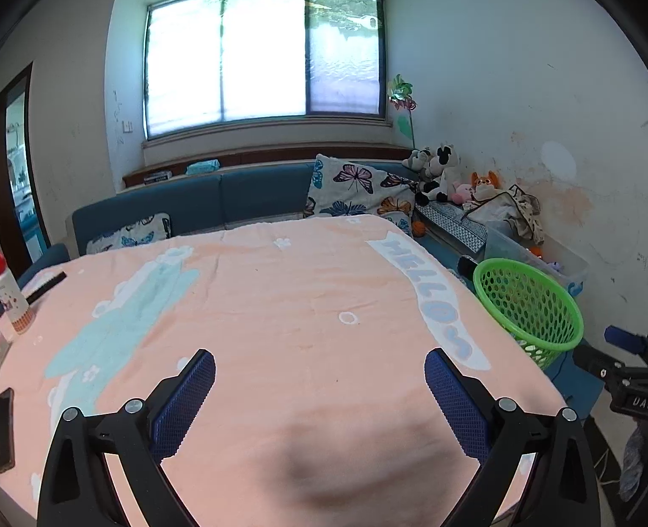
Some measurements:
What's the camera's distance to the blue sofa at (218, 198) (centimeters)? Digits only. 126.4
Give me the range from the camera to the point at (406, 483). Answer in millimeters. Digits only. 158
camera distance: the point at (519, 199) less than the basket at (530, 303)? nope
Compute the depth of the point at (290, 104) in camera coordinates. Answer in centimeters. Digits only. 182.6
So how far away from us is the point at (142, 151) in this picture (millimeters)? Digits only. 1568
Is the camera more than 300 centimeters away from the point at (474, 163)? nope
